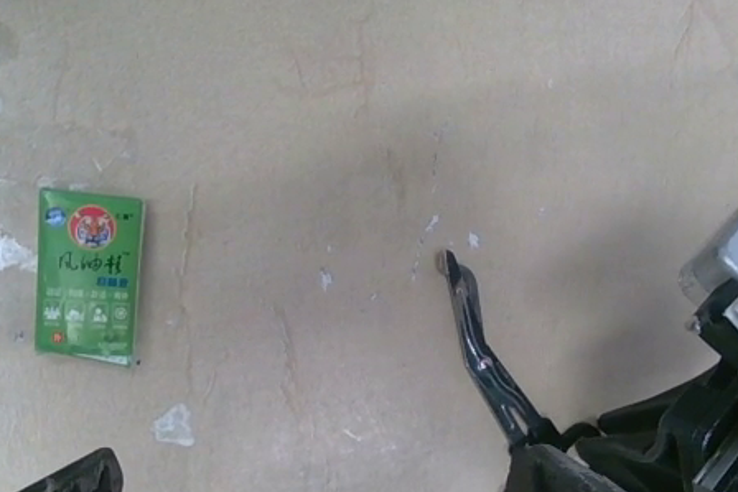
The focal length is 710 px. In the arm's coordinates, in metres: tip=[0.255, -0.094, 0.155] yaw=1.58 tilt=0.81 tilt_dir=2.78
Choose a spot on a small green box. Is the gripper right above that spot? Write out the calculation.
Small green box: pixel (89, 224)
Where the gripper would land: (215, 375)
Error right in the picture ≈ -0.045 m
Error up in the picture ≈ 0.057 m
Picture right, in the arm's axes = (cos(yaw), sin(yaw)) = (cos(1.58), sin(1.58)) = (-0.009, 1.000)
Picture up, in the arm's axes = (-sin(yaw), cos(yaw)) = (-1.000, -0.009)
Move = error right × picture right + error up × picture up = -0.045 × (-0.009, 1.000) + 0.057 × (-1.000, -0.009) = (-0.057, -0.046) m
Goal = tip + move = (0.255, -0.094) + (-0.057, -0.046) = (0.198, -0.140) m
Length of the move = √((-0.057)² + (-0.046)²) = 0.073 m
Lined up (within 0.02 m)? 0.073 ≥ 0.02, so no
